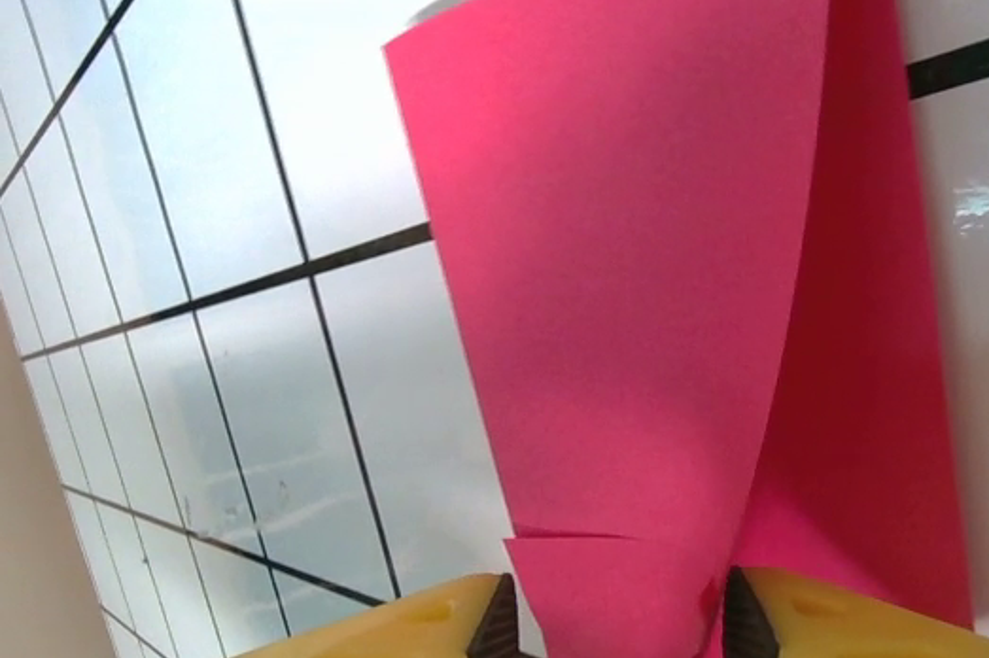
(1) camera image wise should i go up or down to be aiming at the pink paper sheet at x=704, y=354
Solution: up
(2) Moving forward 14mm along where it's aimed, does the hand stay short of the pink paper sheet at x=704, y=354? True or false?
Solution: True.
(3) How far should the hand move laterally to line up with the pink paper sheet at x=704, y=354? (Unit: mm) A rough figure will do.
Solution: right: 13
